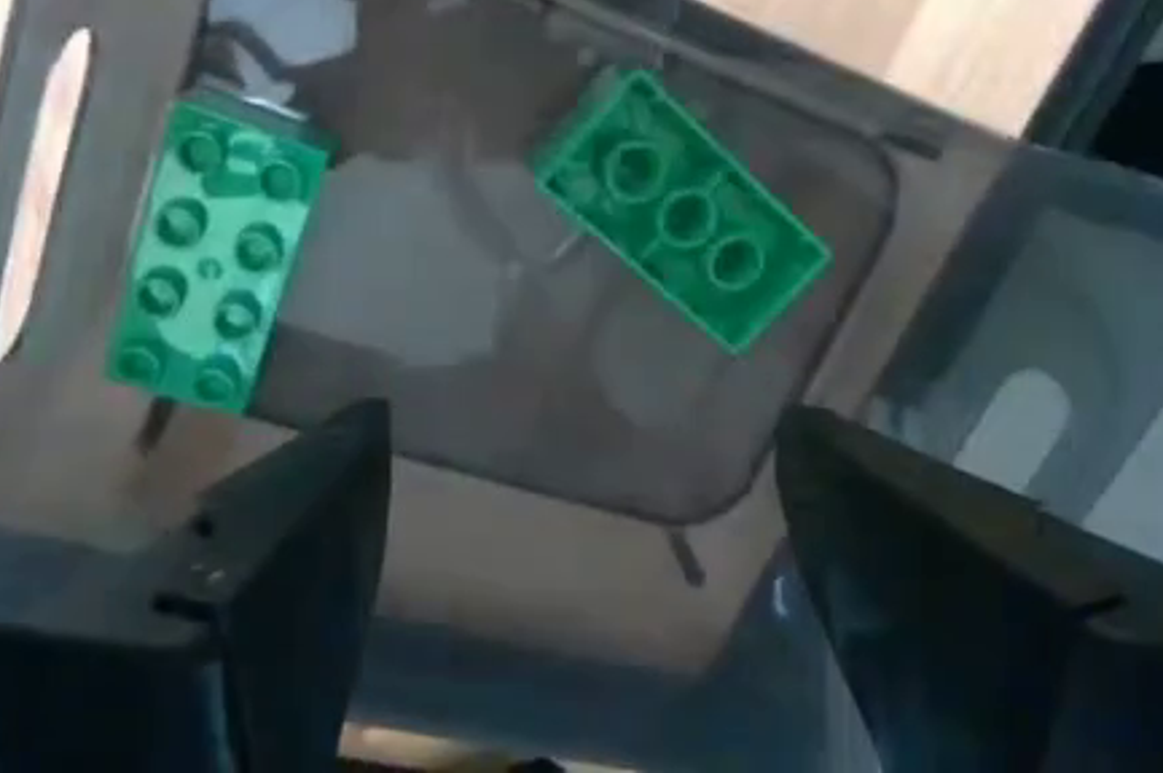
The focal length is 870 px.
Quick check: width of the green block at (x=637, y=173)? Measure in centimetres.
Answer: About 3.3 cm.
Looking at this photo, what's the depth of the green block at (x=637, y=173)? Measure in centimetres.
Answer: About 19.1 cm.
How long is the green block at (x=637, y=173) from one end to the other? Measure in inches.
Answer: About 2.7 in.
